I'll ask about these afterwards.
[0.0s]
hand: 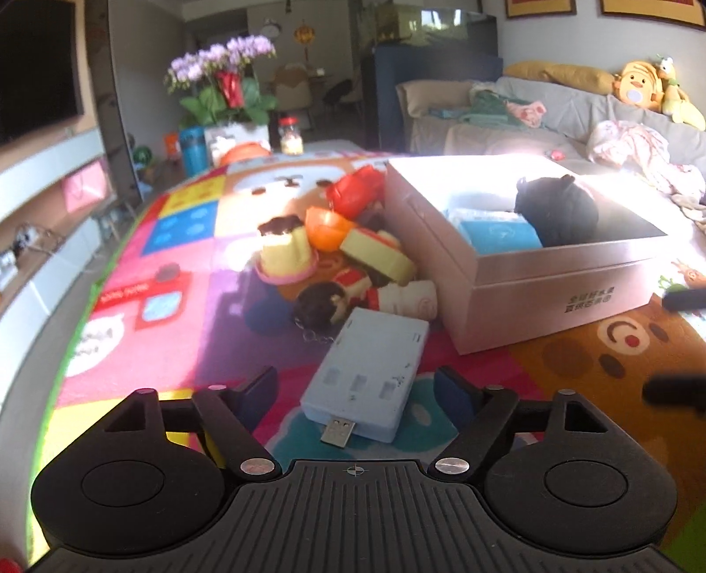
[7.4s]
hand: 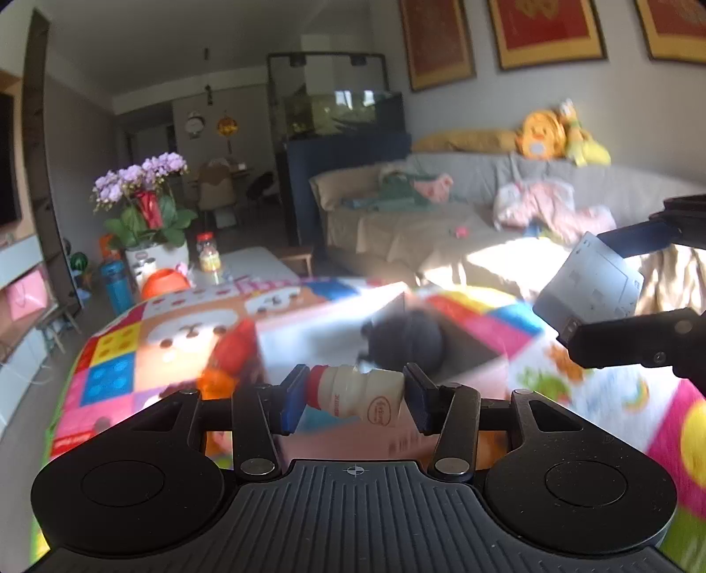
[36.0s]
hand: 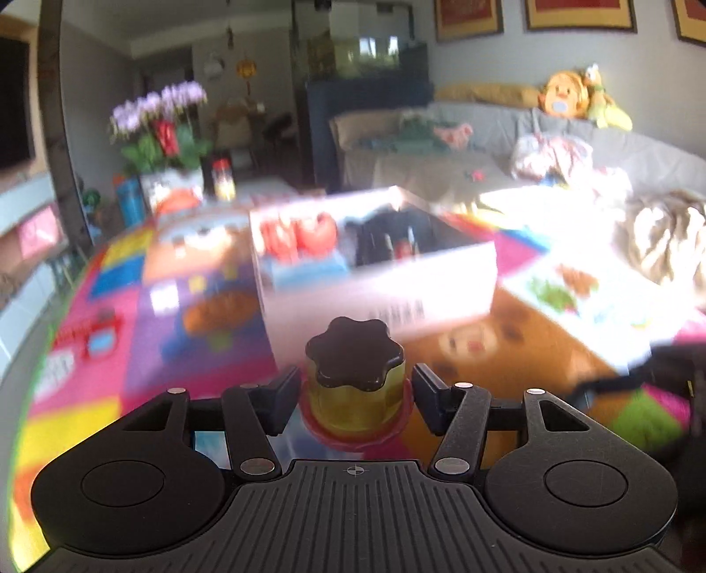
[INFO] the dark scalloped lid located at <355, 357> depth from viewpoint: 133 millimeters
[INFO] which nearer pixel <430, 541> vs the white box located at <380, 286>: Pixel <430, 541>
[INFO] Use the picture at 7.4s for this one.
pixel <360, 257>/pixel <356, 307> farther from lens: Pixel <360, 257>
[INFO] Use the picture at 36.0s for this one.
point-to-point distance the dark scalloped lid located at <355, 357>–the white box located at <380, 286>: 109 millimeters
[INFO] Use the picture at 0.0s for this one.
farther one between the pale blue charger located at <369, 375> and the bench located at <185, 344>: The bench
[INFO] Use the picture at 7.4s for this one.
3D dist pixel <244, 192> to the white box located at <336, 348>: 4092 millimeters
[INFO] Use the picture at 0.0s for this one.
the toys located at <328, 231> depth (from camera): 284 millimeters
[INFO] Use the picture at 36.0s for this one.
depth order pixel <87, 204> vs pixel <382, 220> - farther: Pixel <87, 204>
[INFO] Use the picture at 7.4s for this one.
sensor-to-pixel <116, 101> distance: 3670 millimeters
